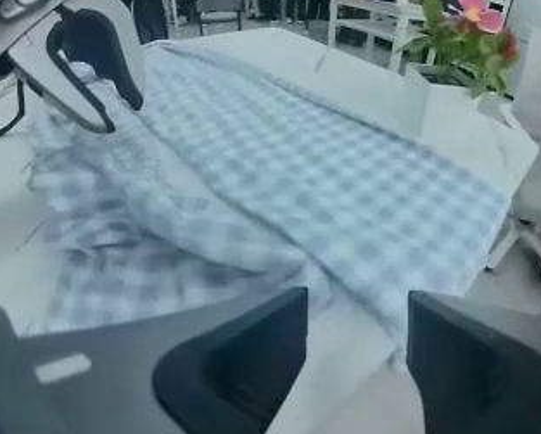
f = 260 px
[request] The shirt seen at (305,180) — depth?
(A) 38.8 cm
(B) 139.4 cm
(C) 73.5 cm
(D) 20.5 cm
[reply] D
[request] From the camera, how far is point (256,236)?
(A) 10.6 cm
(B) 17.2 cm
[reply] B
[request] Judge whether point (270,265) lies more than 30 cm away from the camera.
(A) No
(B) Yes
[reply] A
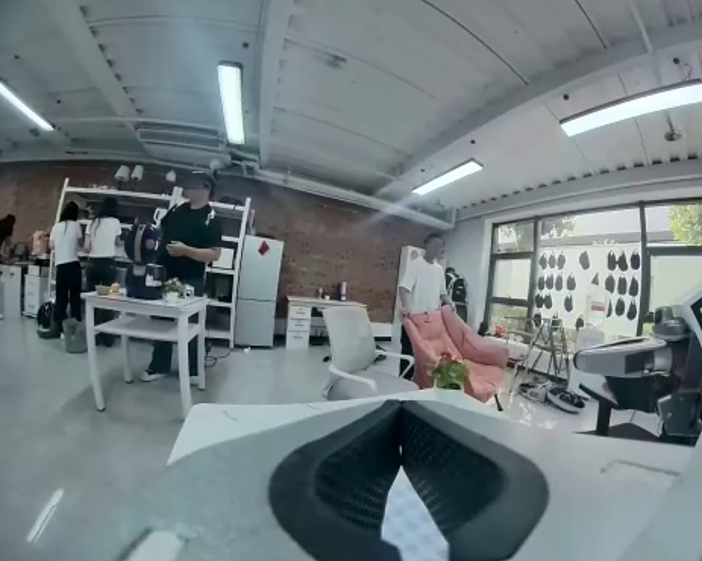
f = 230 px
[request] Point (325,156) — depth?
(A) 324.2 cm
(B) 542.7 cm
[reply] A
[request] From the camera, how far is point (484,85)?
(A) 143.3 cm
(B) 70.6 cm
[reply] A
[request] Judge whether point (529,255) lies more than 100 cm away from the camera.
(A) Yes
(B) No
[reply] A
